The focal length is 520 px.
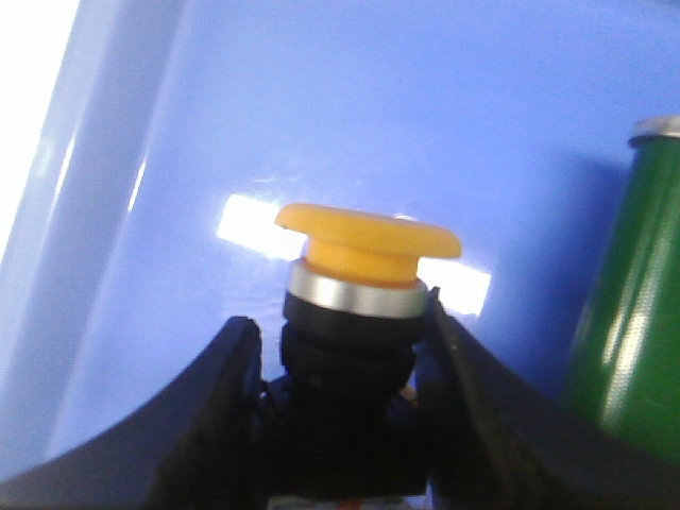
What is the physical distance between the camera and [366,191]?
207 mm

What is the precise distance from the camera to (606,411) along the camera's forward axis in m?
0.139

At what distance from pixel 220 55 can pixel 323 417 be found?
0.156m

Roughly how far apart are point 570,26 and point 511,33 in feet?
0.071

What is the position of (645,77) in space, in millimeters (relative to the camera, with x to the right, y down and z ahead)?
(115, -58, 199)

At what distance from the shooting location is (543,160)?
0.666ft

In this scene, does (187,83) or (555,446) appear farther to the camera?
(187,83)

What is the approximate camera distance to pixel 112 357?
0.207m

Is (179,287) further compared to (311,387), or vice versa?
(179,287)

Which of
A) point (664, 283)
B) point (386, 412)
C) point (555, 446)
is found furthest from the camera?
point (664, 283)

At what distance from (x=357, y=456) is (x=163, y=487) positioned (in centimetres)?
5.5

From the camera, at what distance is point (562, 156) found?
0.664 feet

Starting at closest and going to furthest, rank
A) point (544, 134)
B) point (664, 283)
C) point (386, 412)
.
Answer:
1. point (386, 412)
2. point (664, 283)
3. point (544, 134)

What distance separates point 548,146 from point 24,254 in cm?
19.5

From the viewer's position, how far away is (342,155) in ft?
0.682

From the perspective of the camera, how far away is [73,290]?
19.7 cm

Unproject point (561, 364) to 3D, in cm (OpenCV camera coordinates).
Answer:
(8.5, 5.1, 20.1)

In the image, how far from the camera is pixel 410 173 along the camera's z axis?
207 millimetres

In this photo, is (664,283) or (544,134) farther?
(544,134)

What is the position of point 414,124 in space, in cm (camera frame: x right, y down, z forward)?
(2.9, -4.2, 20.7)

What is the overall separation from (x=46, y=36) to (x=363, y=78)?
0.127 meters

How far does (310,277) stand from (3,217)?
0.161m

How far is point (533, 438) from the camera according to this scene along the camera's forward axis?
72mm
